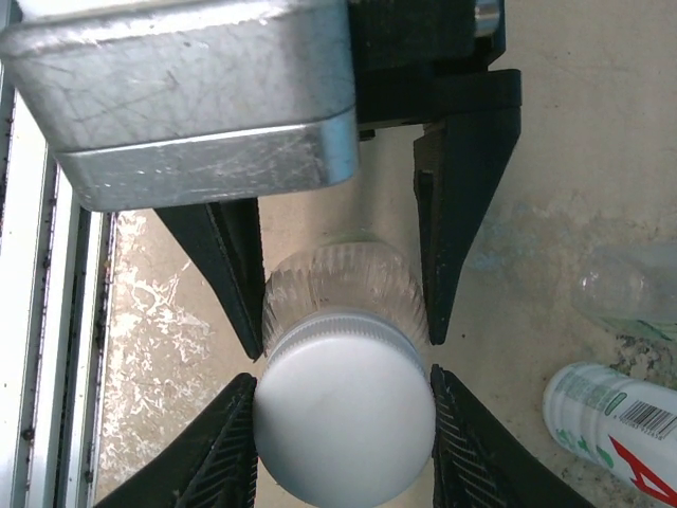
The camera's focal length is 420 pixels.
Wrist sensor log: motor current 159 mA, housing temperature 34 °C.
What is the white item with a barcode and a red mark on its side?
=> A white cylindrical container
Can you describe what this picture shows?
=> A gripper with black fingers is around a clear container with a round white lid, with a white barcoded container and a clear bottle lying to the right on a worn, pale surface.
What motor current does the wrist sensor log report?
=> The motor current is 159 mA.
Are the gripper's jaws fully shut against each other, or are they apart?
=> Apart, partly open
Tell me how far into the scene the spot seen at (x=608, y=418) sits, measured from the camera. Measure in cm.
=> 24.7
